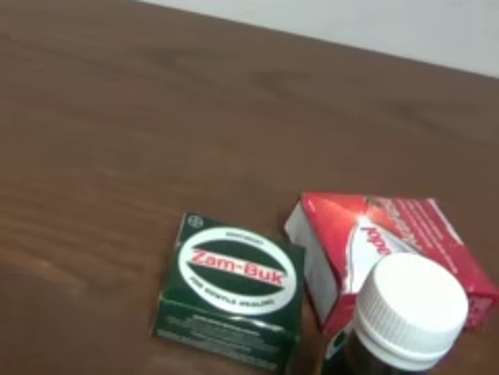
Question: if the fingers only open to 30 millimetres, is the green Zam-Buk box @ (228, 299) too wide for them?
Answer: yes

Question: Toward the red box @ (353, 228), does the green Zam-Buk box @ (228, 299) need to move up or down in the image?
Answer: up

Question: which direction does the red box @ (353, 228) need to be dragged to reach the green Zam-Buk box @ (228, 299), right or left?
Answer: left

